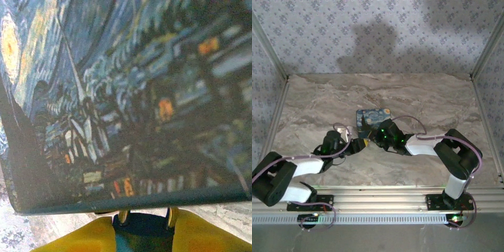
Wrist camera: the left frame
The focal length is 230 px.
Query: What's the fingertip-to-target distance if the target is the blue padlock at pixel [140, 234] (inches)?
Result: 0.5 inches
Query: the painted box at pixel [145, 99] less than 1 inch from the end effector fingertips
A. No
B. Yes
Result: A. No
